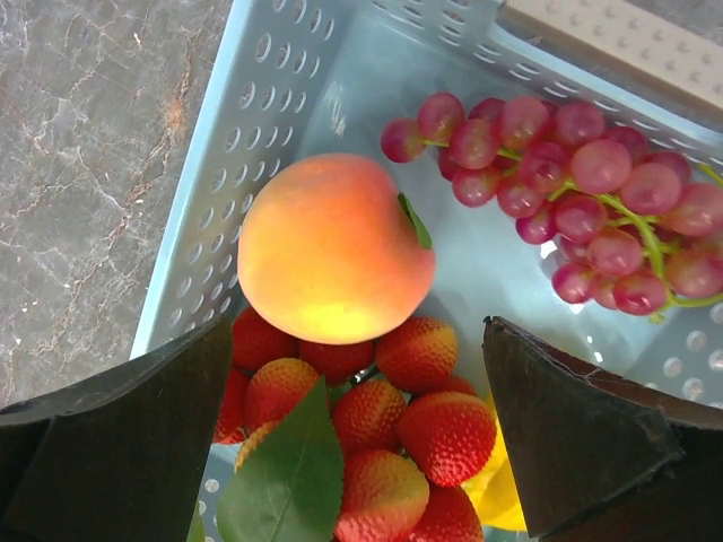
Tell me if point (83,224) is nearer to the camera than 50 cm.
=> Yes.
From where the camera stands, is the light-blue basket near (260,113) or point (347,97) closer?
=> The light-blue basket near (260,113).
What's the as-the-crow-flies distance from the light-blue basket near (260,113) to point (698,61)? Report lengths in cm. Roughly is fine.
=> 12 cm.
Estimate depth: point (22,177). Report lengths in cm. Roughly is fine.
=> 25 cm.
Let me check the distance from point (441,78) to point (347,97). Report lengths in cm. Roughly is fine.
=> 4 cm.
Compared with point (356,41), is point (367,233) farther from the camera?
=> No.
I want to know how far point (698,61) is from the camera. Report lengths in cm. Roughly is fine.
=> 10 cm.
